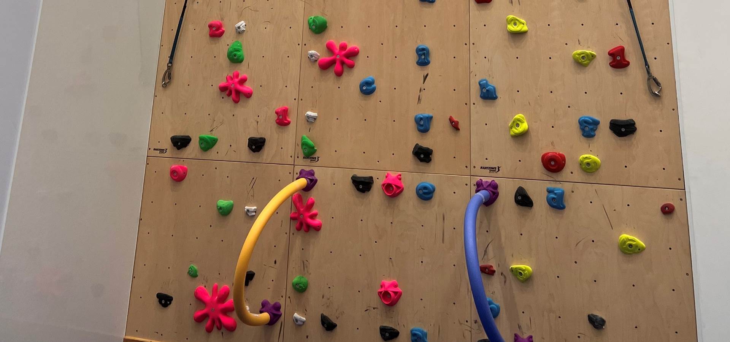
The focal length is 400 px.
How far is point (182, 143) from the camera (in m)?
1.81
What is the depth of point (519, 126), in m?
1.58
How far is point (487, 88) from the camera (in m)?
1.61
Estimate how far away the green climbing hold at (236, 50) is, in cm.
180.3
